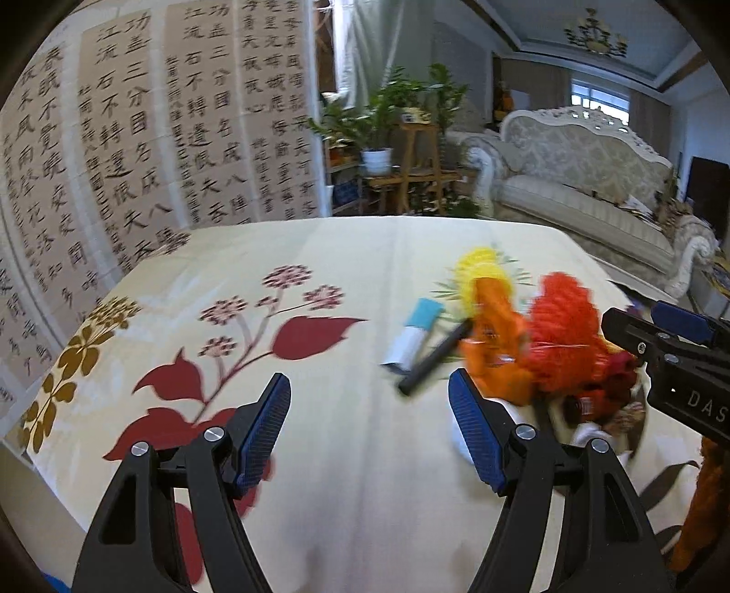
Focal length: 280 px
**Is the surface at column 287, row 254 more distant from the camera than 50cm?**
nope

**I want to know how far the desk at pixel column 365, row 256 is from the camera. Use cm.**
around 35.6cm

